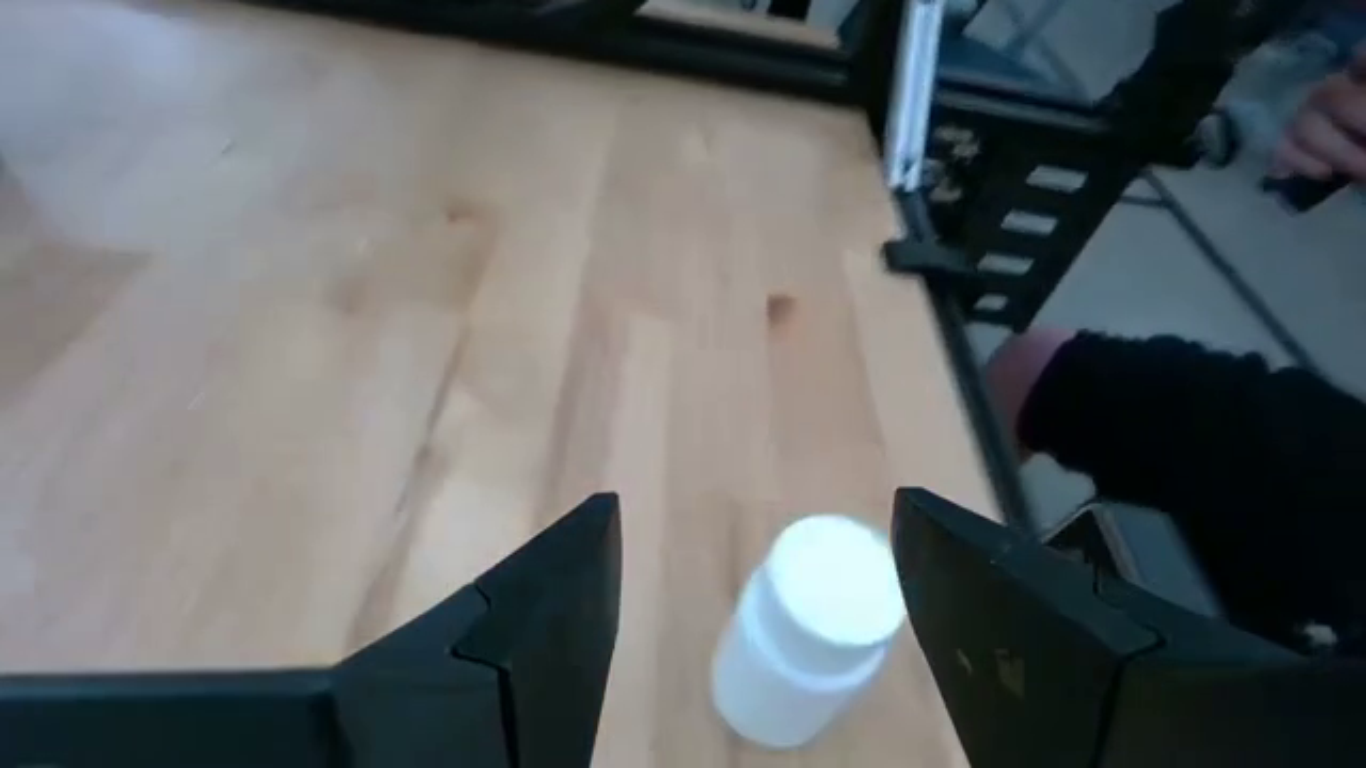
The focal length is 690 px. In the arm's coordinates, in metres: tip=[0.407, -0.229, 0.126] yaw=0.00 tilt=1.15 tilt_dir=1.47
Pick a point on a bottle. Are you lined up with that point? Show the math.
Bottle: pixel (809, 628)
Where the gripper would land if lowered vertically: below the picture
Gap right in the picture ≈ 0.031 m
Gap up in the picture ≈ 0.011 m
Picture right, in the arm's axes = (cos(yaw), sin(yaw)) = (cos(0.00), sin(0.00)) = (1.000, 0.000)
Picture up, in the arm's axes = (-sin(yaw), cos(yaw)) = (0.000, 1.000)
Move = gap right × picture right + gap up × picture up = 0.031 × (1.000, 0.000) + 0.011 × (0.000, 1.000) = (0.031, 0.011) m
Goal = tip + move = (0.407, -0.229) + (0.031, 0.011) = (0.438, -0.218) m
Distance to move = √(0.031² + 0.011²) = 0.033 m
Lined up (within 0.02 m)? 0.033 ≥ 0.02, so no
